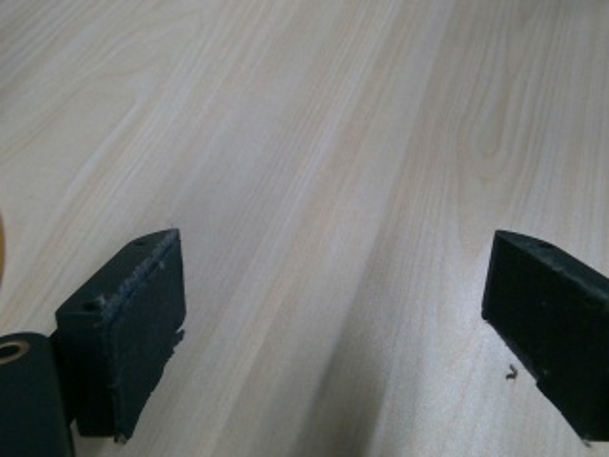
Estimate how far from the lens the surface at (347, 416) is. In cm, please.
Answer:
13.4 centimetres.
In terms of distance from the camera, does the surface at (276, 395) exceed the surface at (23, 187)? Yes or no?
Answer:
No.
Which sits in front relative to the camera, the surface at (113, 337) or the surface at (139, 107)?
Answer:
The surface at (113, 337).
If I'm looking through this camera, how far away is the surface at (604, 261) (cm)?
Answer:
16.6 centimetres.
